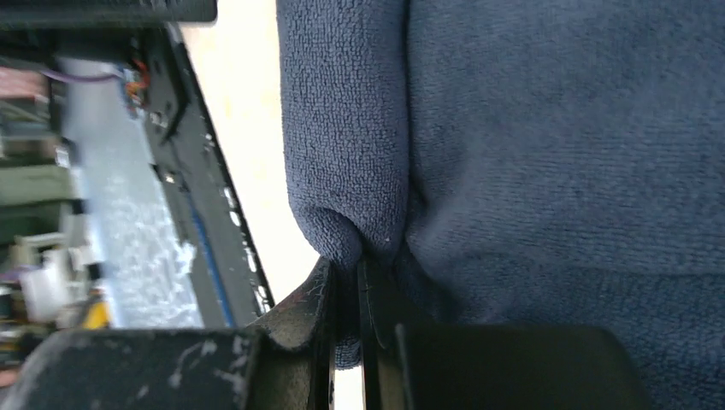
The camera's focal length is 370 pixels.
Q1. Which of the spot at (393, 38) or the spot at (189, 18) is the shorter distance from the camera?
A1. spot at (189, 18)

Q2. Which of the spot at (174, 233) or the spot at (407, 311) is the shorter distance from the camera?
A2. spot at (407, 311)

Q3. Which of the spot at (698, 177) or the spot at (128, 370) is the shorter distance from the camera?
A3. spot at (128, 370)

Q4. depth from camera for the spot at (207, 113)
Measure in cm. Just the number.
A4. 27.4

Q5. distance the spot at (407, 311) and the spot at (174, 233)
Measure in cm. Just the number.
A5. 31.4

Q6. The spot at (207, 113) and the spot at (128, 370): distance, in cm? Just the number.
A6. 27.4

